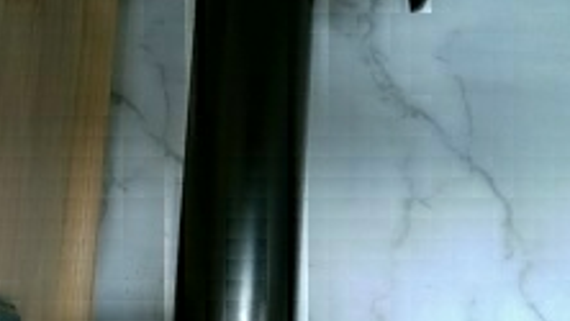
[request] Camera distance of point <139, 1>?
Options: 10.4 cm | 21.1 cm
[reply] 21.1 cm
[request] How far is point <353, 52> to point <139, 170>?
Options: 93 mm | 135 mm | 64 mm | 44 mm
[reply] 64 mm
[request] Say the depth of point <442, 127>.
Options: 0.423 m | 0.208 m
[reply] 0.208 m
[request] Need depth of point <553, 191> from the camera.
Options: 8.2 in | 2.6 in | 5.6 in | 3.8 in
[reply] 8.2 in
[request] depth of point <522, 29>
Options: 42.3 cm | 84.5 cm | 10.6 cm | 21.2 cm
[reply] 21.2 cm
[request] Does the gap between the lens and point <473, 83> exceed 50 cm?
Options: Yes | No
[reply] No
